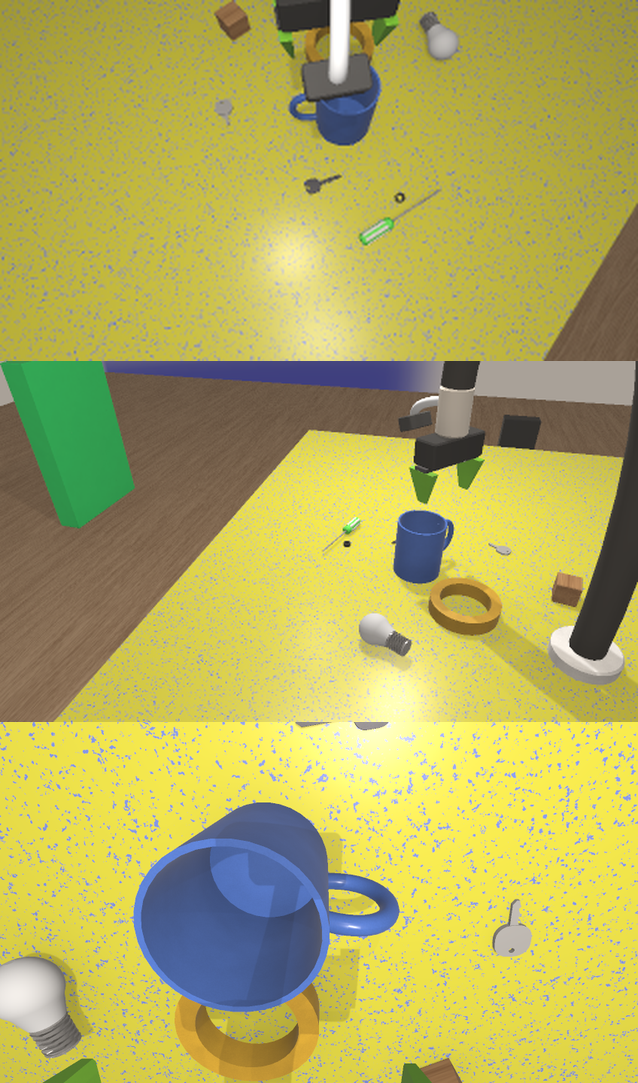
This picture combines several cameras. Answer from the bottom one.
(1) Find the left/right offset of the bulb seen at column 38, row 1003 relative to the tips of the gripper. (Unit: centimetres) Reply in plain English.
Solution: The left/right gap between the gripper fingers and the bulb seen at column 38, row 1003 measures 17 centimetres to the left.
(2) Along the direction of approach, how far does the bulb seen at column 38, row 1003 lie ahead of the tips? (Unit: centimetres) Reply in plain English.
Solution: The gripper's remaining advance to be level with the bulb seen at column 38, row 1003 is 12 centimetres.
